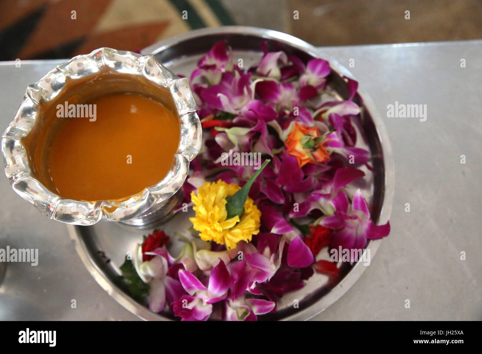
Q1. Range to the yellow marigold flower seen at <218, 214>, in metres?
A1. approx. 0.357 m

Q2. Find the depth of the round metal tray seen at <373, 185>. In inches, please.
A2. approx. 17.4 in

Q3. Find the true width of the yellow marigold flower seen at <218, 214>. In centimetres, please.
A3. approx. 5.7 cm

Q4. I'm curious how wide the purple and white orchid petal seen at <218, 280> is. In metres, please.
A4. approx. 0.017 m

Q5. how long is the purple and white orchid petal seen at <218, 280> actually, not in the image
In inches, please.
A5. approx. 1.1 in

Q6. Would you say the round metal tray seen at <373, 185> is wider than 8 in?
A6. yep

